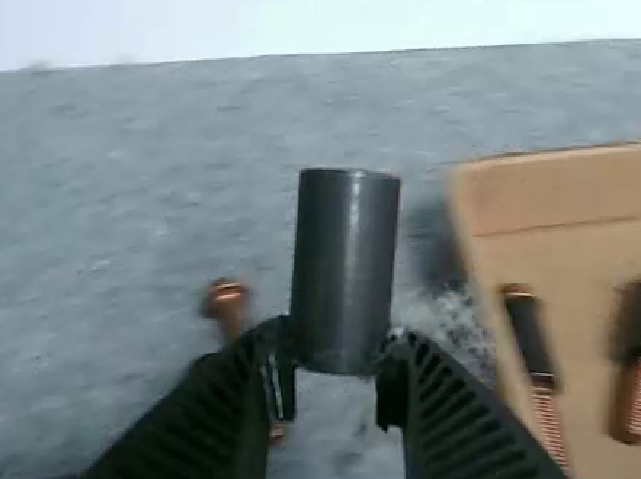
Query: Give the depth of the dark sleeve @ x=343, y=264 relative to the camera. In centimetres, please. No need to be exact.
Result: 12 centimetres
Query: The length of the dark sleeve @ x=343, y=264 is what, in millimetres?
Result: 37 millimetres
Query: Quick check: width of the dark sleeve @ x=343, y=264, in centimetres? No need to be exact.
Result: 2 centimetres
